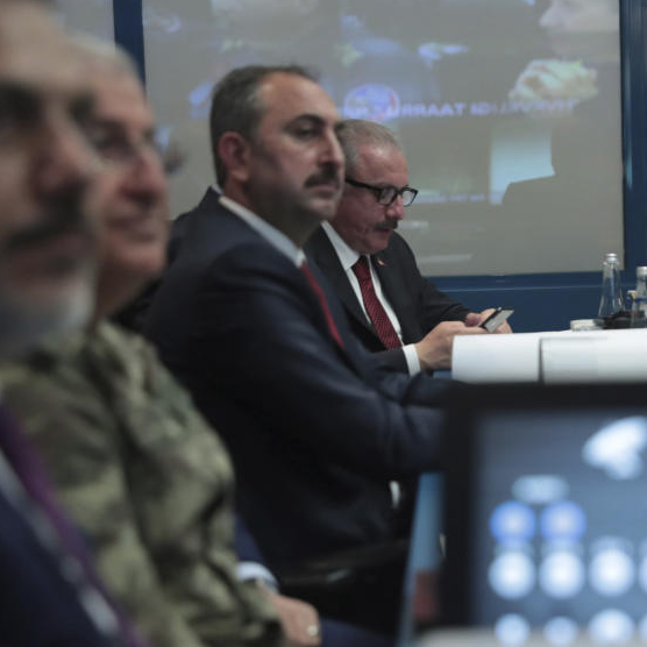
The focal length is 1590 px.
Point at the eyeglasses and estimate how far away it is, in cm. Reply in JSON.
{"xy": [388, 192], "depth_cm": 311.1}
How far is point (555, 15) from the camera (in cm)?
417.8
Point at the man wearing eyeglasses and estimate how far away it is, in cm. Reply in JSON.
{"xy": [383, 260], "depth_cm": 333.4}
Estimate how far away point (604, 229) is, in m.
4.26
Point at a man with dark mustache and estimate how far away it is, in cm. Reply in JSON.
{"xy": [290, 355], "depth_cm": 222.8}
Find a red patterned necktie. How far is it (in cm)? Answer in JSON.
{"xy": [375, 306], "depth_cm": 323.5}
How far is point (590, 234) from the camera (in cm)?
425.8
